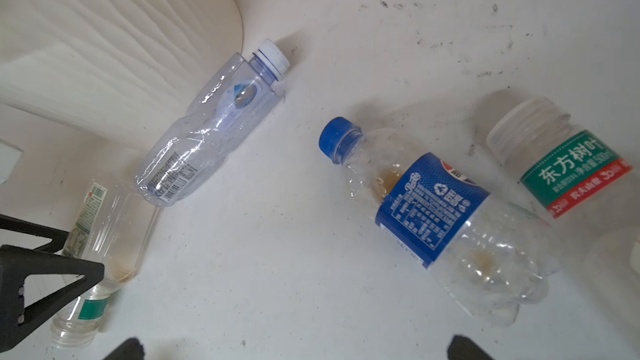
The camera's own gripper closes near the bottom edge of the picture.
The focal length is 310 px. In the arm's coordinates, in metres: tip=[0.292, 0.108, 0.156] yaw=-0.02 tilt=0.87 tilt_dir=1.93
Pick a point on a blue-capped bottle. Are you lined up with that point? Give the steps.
Blue-capped bottle: pixel (490, 247)
Where the gripper would land if it went straight down: (377, 322)
Offset right in the image ≈ 0.070 m
Offset up in the image ≈ 0.040 m
Image right, in the arm's axes = (cos(yaw), sin(yaw)) = (cos(-0.02), sin(-0.02)) = (1.000, -0.020)
Image up, in the arm's axes = (-sin(yaw), cos(yaw)) = (0.020, 1.000)
Move = offset right × image right + offset up × image up = 0.070 × (1.000, -0.020) + 0.040 × (0.020, 1.000) = (0.071, 0.039) m
New position = tip + move = (0.292, 0.108) + (0.071, 0.039) = (0.363, 0.147) m
Distance to move = √(0.071² + 0.039²) = 0.081 m
Lined up (within 0.02 m)? 0.081 ≥ 0.02, so no
